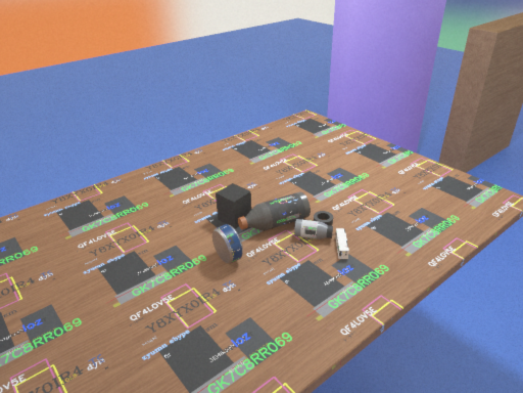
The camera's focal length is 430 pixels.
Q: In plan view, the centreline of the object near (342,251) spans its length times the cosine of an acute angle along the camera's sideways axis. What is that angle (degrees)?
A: 87 degrees
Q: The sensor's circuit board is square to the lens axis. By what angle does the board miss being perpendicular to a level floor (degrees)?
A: 33 degrees
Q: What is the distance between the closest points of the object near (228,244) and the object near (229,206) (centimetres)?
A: 7.2 centimeters
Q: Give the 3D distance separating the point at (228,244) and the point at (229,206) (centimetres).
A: 15.6 centimeters
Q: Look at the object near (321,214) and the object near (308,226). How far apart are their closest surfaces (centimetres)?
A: 1.7 centimeters
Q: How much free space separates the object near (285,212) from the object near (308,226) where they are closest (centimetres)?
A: 1.1 centimeters
